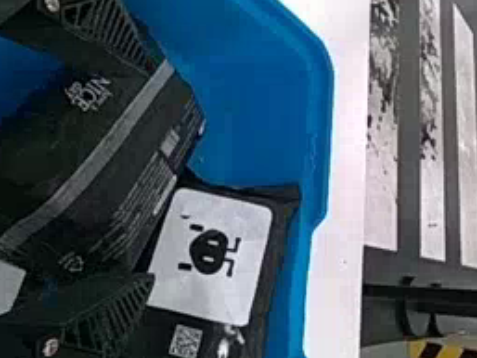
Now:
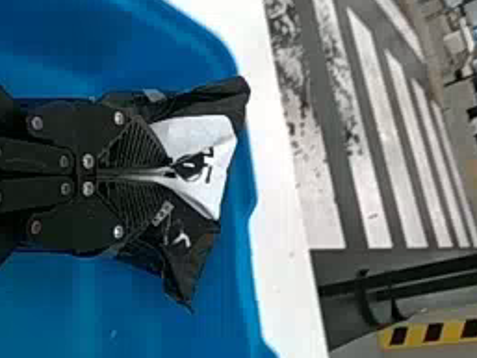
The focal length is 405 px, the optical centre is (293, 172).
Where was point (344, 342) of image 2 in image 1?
[373, 343]
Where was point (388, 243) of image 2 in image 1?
[442, 256]
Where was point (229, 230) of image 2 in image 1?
[292, 240]
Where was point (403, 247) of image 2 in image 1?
[456, 264]
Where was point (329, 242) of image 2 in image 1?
[382, 241]
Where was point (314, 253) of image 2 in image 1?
[365, 250]
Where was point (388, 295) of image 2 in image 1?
[429, 309]
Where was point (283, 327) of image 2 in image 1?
[321, 333]
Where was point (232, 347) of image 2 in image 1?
[272, 354]
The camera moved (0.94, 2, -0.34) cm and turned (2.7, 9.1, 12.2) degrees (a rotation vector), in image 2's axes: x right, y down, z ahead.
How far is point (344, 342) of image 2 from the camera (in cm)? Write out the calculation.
Same point in image 1: (373, 343)
Lens distortion: small
Without the rotation = (373, 343) rotated by (-2.7, -9.1, -12.2) degrees = (345, 347)
Shift in y = 347 - 342 = 5 px, too small to triangulate
Depth by eye: about 184.7 cm
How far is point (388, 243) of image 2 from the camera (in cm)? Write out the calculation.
Same point in image 1: (442, 256)
Lens distortion: small
Without the rotation = (442, 256) rotated by (-2.7, -9.1, -12.2) degrees = (389, 246)
Shift in y = 246 - 243 = 3 px, too small to triangulate
Depth by eye: about 270.0 cm
